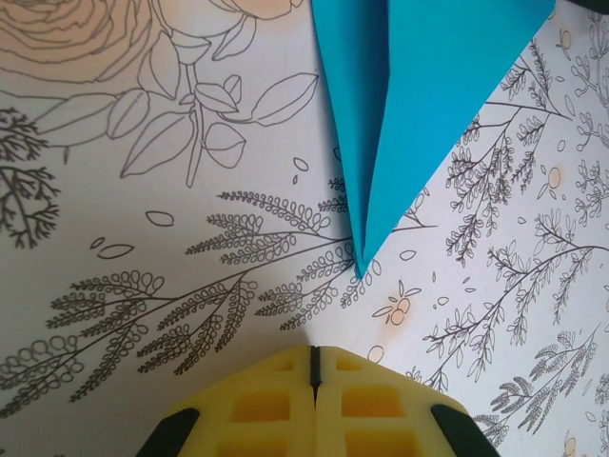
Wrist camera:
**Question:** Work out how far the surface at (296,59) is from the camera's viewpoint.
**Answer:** Roughly 8.7 centimeters.

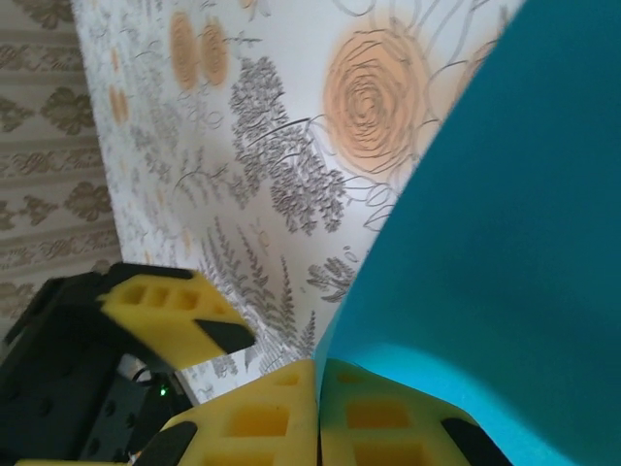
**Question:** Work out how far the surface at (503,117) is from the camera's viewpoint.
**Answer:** Roughly 7.8 centimeters.

